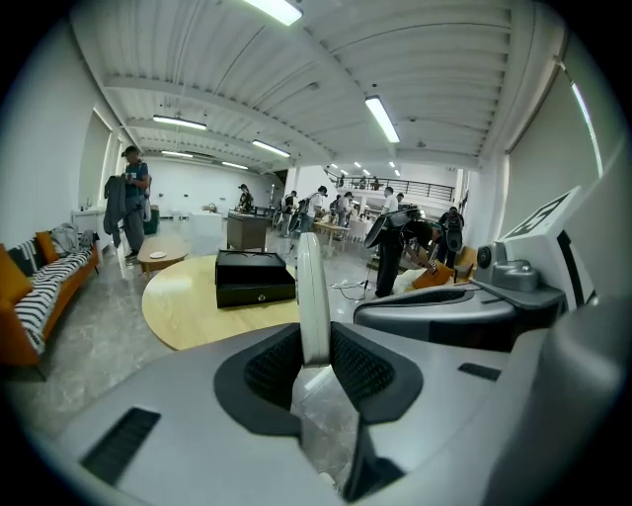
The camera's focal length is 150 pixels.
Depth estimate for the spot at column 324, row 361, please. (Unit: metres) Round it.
about 0.09 m

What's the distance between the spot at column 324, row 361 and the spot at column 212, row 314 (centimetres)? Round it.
about 37 cm

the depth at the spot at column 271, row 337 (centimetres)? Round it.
about 8 cm

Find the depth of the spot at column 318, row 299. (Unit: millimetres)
about 106 mm

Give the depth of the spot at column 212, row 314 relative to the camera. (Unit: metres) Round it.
about 0.33 m

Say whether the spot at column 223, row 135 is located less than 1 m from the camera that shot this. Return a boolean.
false

